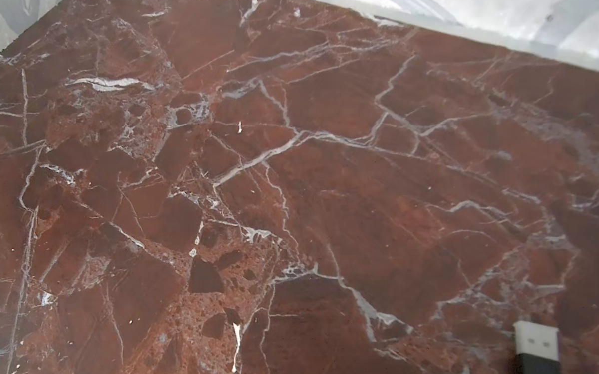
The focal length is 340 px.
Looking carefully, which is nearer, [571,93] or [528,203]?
[528,203]

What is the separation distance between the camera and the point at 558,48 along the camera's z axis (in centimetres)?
32.7

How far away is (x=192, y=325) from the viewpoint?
0.202 meters

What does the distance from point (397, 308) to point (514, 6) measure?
0.255 meters

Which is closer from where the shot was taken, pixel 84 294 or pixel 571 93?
pixel 84 294

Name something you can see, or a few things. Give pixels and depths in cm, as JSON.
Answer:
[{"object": "black USB plug", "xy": [536, 343], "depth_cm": 19.1}]

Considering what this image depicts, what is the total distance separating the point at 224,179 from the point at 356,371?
0.511ft

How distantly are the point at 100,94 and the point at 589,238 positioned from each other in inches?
15.77

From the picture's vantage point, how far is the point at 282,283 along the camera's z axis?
0.217 meters

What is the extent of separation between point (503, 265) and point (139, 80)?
0.338 meters

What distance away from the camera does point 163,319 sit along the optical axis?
204 millimetres

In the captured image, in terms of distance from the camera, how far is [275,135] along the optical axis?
284 mm

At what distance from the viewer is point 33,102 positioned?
0.341 m

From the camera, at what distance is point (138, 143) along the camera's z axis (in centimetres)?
29.2

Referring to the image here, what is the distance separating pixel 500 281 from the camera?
21.5cm

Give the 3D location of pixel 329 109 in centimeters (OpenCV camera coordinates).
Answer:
(2.0, -5.7, 29.5)

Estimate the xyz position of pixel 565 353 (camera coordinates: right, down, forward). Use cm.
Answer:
(12.6, 7.8, 19.5)

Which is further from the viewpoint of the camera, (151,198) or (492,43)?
(492,43)
